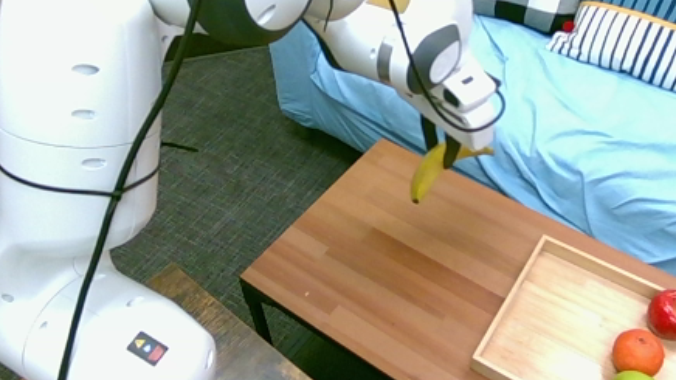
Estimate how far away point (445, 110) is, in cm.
96.5
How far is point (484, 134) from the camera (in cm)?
93.5
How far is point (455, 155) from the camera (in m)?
1.06
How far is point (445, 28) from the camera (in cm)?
80.9
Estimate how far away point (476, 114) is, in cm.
90.9
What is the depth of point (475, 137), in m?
0.93
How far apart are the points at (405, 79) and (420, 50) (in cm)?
4.3
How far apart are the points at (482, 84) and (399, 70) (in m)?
0.16
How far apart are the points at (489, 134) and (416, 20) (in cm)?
22.8
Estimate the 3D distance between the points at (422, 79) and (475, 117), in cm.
14.4
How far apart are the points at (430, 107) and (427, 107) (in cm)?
0.9
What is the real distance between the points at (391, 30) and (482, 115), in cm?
20.0
